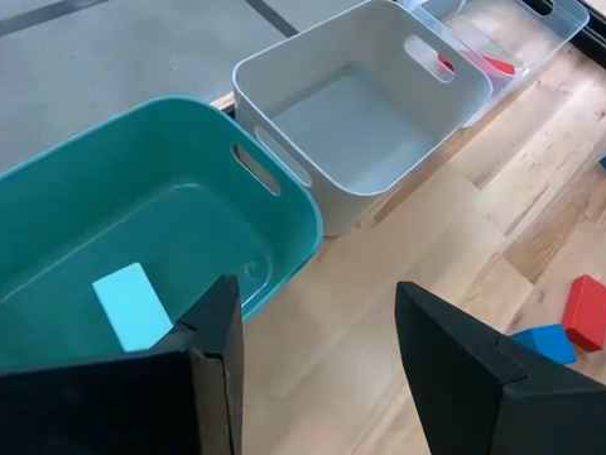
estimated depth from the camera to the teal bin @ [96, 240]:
29 cm
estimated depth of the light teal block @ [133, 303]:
25 cm
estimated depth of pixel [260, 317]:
29 cm
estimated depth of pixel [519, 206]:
39 cm
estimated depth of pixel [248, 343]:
28 cm
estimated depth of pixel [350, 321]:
31 cm
